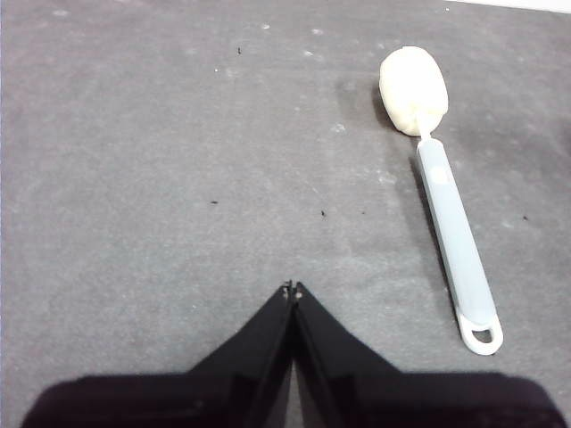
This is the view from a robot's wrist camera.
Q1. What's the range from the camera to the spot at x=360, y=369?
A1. 7.9cm

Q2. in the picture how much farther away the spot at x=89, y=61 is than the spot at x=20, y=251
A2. 16.5cm

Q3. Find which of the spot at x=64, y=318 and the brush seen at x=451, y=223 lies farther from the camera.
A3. the brush seen at x=451, y=223

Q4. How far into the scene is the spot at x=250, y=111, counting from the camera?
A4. 35.0cm

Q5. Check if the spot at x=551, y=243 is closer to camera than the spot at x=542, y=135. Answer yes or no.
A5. yes

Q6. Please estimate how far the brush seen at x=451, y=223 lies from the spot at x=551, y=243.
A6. 8.0cm

